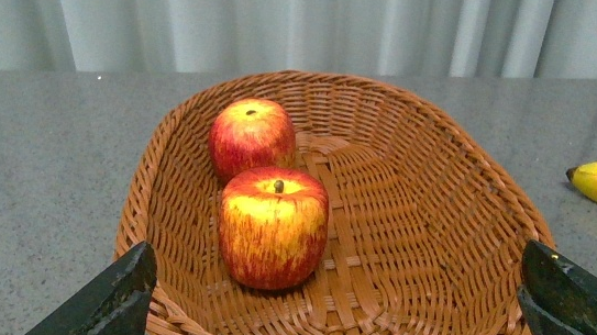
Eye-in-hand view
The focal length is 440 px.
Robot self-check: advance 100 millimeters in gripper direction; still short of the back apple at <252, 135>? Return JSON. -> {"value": true}
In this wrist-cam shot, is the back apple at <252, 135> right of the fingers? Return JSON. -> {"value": false}
